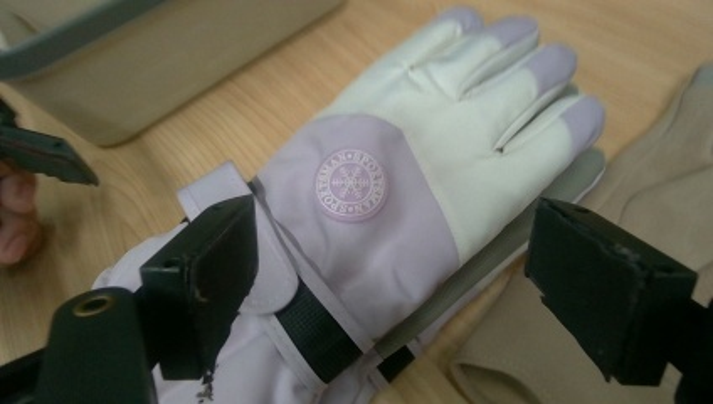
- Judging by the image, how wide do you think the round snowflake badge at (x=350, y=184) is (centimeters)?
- About 2.7 cm.
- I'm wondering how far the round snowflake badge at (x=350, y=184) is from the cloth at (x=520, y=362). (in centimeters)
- About 10.6 cm.
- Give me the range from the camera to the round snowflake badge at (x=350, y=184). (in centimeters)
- About 14.1 cm.
